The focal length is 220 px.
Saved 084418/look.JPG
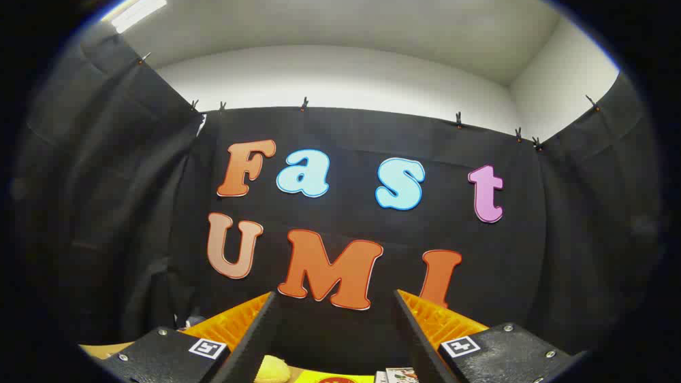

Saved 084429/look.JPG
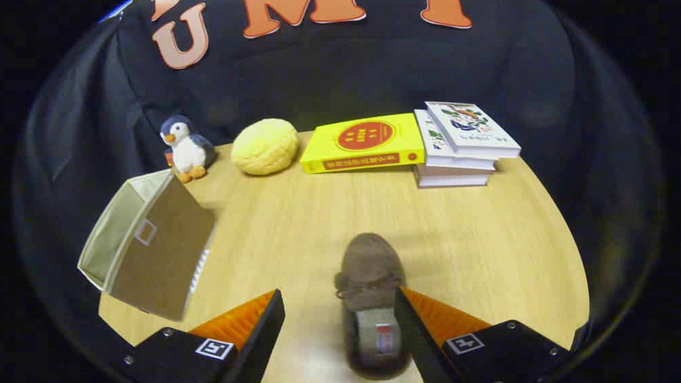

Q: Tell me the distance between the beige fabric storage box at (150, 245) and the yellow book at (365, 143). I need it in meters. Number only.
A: 0.454
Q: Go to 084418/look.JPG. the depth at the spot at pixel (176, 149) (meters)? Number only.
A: 1.019
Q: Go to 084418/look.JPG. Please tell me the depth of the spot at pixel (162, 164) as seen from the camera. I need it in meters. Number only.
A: 0.921
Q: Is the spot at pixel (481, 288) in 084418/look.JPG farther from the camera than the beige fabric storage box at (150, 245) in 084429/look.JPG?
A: Yes
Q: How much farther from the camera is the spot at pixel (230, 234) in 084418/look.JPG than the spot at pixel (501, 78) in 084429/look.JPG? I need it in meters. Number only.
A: 0.457
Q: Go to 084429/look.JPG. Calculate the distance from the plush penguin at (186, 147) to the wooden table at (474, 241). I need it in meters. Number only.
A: 0.726
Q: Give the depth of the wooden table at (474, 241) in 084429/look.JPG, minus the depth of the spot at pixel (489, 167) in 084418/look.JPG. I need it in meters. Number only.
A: -0.590
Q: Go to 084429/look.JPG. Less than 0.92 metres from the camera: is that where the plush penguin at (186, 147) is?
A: Yes
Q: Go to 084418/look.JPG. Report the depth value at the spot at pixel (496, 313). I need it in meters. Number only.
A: 0.622
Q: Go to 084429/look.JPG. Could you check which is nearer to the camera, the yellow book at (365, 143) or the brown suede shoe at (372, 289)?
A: brown suede shoe
